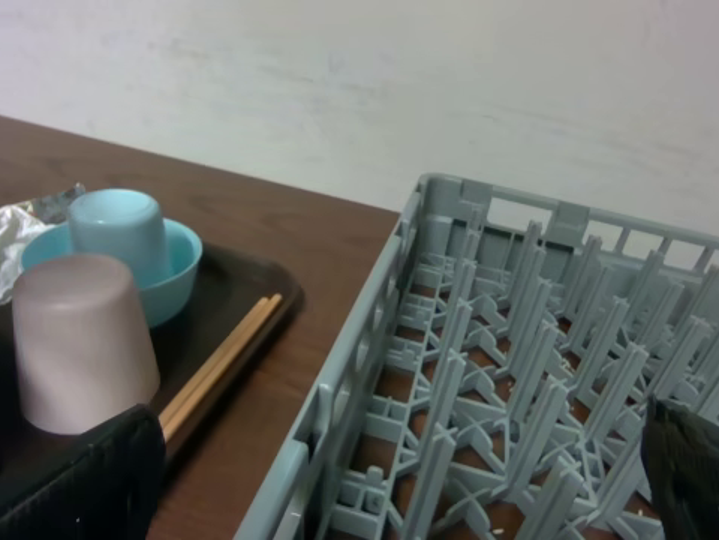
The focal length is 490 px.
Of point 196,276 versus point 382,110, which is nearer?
point 196,276

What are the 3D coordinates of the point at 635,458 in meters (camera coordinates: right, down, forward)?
(0.150, 0.102, 0.252)

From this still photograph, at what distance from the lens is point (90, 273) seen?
27.6cm

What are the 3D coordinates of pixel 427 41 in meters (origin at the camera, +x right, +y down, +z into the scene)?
(0.076, -0.251, 0.527)

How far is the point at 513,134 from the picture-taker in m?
0.542

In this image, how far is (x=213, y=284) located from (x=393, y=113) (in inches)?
11.62

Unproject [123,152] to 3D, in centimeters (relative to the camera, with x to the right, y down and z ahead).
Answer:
(-31.7, -15.9, 67.6)

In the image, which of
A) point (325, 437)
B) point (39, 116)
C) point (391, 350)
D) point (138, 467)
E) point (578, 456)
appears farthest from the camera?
point (39, 116)

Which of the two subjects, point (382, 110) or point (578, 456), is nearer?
point (578, 456)

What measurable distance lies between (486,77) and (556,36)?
8.0 cm

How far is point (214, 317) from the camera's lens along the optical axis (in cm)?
39.1

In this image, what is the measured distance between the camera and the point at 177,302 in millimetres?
363

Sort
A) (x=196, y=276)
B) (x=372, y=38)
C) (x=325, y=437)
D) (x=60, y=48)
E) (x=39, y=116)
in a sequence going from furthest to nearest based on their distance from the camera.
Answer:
(x=39, y=116)
(x=60, y=48)
(x=372, y=38)
(x=196, y=276)
(x=325, y=437)

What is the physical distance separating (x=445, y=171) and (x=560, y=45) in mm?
182

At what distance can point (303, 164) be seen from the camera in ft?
2.089

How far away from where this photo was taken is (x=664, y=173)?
511mm

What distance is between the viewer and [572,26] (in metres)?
0.479

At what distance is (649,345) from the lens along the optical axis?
0.389 m

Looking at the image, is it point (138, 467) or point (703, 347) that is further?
point (703, 347)

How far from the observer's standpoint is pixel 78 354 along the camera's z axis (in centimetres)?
26.9

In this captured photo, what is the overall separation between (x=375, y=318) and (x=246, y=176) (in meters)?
0.437

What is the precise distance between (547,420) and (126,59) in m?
0.663

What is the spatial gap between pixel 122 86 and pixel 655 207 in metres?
0.687
